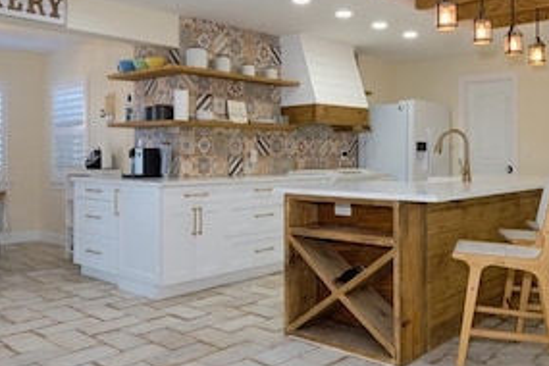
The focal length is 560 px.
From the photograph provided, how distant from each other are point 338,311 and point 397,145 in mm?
3437

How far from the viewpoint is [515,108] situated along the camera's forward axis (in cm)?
670

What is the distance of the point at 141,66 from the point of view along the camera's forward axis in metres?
5.24

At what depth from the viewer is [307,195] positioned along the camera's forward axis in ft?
10.9

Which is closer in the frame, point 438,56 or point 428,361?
point 428,361

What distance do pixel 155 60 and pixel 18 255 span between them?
3.19m

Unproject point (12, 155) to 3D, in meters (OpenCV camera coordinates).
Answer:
(-3.50, -0.41, 7.66)

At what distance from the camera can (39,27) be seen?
4424 millimetres

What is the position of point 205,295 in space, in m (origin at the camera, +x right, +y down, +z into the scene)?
(-0.56, 0.91, 4.72)

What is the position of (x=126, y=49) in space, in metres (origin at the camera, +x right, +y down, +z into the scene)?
(-1.75, -1.61, 6.58)

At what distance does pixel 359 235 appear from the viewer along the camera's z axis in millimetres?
3138

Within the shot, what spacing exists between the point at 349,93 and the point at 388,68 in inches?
77.0

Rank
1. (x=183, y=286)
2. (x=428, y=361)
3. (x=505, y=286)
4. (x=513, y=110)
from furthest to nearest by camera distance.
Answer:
(x=513, y=110) → (x=183, y=286) → (x=505, y=286) → (x=428, y=361)

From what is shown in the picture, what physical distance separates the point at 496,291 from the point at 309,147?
9.93ft

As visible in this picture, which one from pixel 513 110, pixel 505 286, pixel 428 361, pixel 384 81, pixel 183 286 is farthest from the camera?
pixel 384 81

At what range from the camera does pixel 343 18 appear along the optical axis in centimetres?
522

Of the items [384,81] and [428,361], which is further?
[384,81]

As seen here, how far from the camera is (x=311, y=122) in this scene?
5889 millimetres

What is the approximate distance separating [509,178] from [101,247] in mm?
3643

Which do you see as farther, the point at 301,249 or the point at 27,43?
the point at 27,43

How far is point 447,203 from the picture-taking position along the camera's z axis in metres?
3.32

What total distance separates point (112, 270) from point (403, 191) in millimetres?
3010

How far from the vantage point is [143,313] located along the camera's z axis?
4.22 metres
